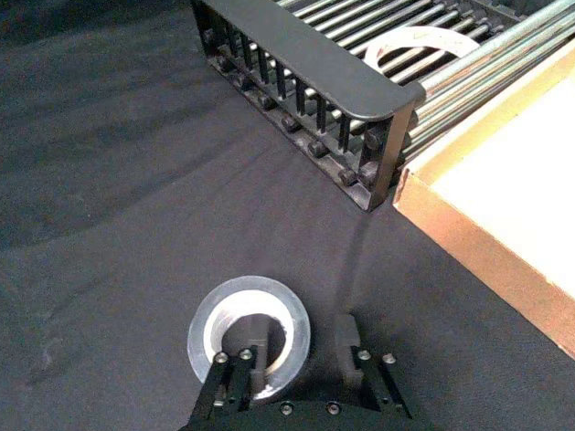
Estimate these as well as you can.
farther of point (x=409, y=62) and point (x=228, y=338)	point (x=409, y=62)
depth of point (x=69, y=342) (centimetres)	19.9
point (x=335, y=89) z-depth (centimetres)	16.8
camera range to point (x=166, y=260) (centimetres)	22.3
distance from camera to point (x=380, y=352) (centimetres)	18.3
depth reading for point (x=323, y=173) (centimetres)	25.1
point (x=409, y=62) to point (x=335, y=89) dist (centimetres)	17.1
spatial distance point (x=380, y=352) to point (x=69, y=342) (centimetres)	17.0
